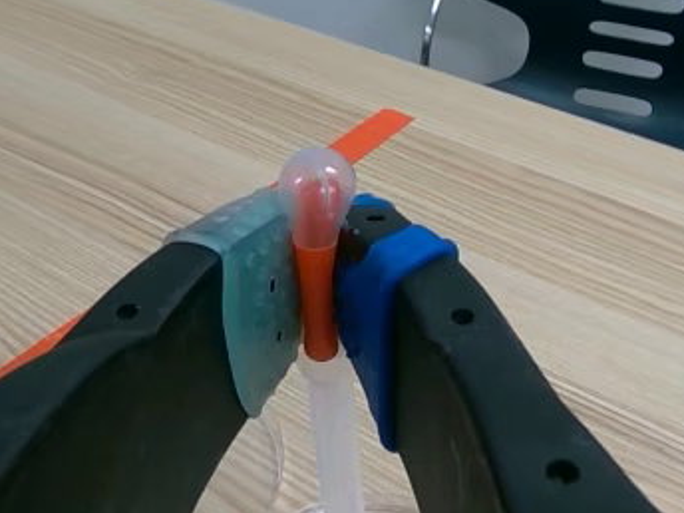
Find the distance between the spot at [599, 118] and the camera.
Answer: That's 100.5cm.
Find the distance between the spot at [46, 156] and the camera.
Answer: That's 38.0cm.
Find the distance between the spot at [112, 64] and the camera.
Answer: That's 46.2cm.
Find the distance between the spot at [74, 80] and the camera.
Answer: That's 44.3cm.
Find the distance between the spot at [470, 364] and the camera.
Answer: That's 7.9cm.
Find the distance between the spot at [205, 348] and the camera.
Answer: That's 9.6cm.
